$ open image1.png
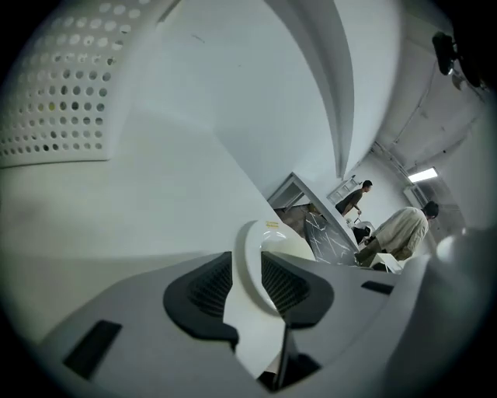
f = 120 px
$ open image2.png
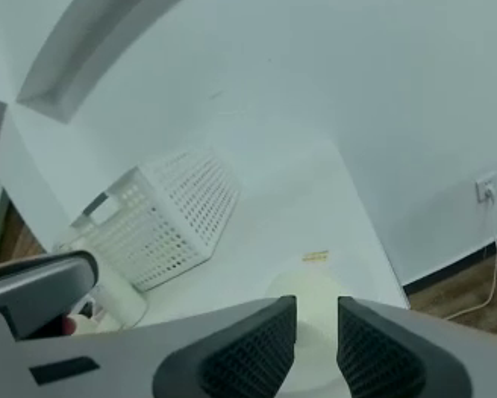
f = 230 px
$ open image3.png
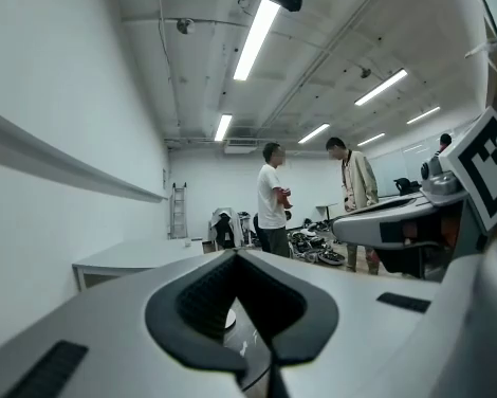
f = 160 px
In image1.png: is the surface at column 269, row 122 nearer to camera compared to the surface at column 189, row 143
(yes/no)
No

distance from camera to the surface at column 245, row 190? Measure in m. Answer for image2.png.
0.690 metres

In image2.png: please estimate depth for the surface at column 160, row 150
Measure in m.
0.752 metres

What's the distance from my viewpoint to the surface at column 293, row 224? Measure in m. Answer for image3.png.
5.339 metres

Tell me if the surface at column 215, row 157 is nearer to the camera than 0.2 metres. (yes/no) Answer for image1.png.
No

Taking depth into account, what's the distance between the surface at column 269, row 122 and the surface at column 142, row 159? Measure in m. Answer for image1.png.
0.622 metres

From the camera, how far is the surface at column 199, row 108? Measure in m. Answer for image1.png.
0.362 metres

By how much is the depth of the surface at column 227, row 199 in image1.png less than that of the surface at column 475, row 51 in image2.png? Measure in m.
0.131 metres

